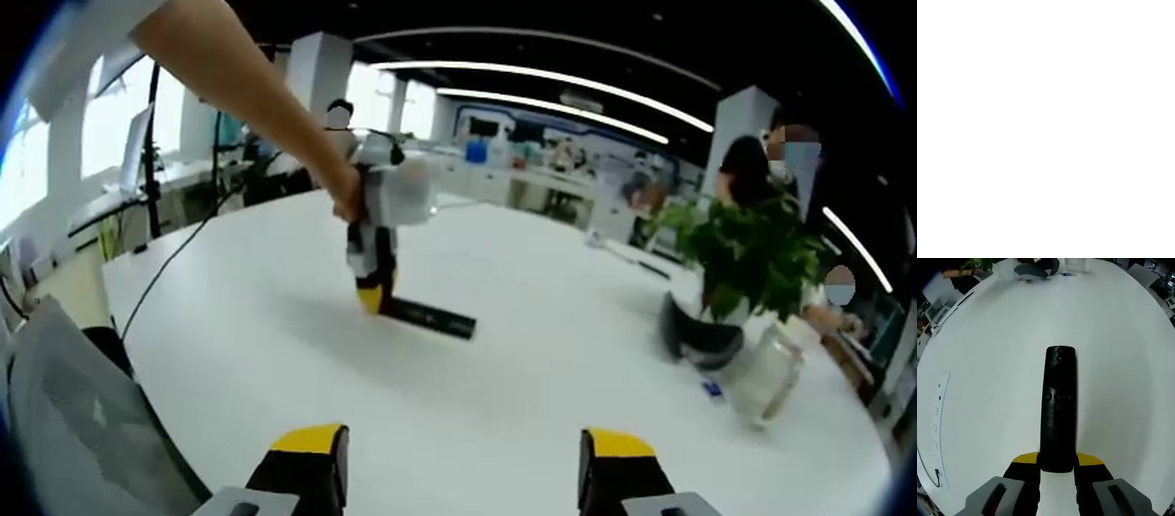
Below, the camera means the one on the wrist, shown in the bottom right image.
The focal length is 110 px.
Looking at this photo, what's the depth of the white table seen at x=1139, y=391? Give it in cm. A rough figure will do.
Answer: about 13 cm
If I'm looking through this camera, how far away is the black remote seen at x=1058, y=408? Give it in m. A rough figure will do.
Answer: about 0.11 m
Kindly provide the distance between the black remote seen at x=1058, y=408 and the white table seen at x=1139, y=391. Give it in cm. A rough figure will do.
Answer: about 12 cm
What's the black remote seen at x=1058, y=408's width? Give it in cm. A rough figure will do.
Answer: about 4 cm
